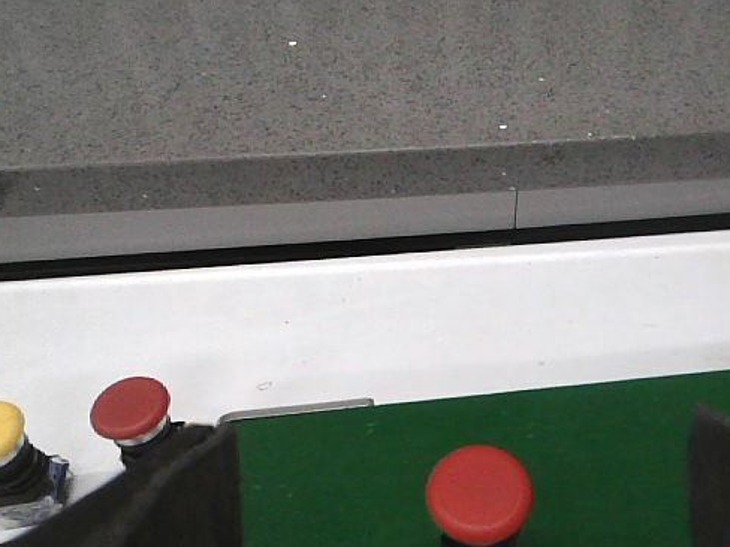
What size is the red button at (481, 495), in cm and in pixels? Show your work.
Actual span ~ 3.8 cm
Edges: (427, 495), (531, 495)
Span in pixels = 531 - 427 = 104 px
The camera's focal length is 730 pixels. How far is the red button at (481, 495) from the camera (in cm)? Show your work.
Distance = focal length * actual span / span in pixels = 730 * 3.8 / 104 = 26.7 cm
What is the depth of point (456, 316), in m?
0.51
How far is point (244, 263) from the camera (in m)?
0.56
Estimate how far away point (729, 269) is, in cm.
53.9
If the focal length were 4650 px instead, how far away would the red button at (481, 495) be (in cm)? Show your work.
Distance = focal length * actual span / span in pixels = 4650 * 3.8 / 104 = 169.9 cm
